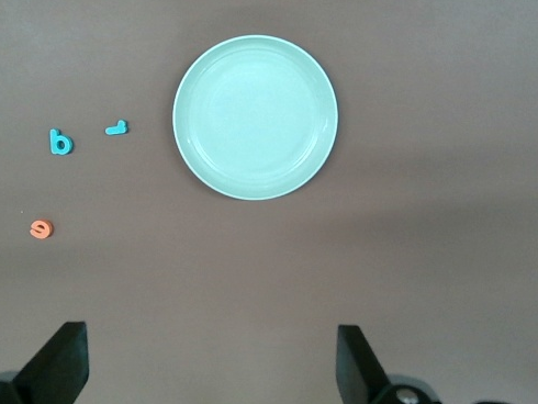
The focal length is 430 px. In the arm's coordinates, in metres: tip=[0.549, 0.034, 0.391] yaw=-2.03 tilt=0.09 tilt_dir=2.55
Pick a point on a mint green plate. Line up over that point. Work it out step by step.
Mint green plate: at (255, 105)
Spot straight below the gripper: (236, 163)
Offset right in the picture ≈ 0.025 m
Offset up in the picture ≈ 0.074 m
Picture right, in the arm's axes = (cos(yaw), sin(yaw)) = (cos(-2.03), sin(-2.03)) = (-0.443, -0.896)
Picture up, in the arm's axes = (-sin(yaw), cos(yaw)) = (0.896, -0.443)
Move = offset right × picture right + offset up × picture up = 0.025 × (-0.443, -0.896) + 0.074 × (0.896, -0.443) = (0.055, -0.055) m
New position = tip + move = (0.549, 0.034) + (0.055, -0.055) = (0.604, -0.021) m
Length of the move = √(0.055² + (-0.055)²) = 0.078 m
Lined up before moving (within 0.02 m)? 0.078 ≥ 0.02, so no
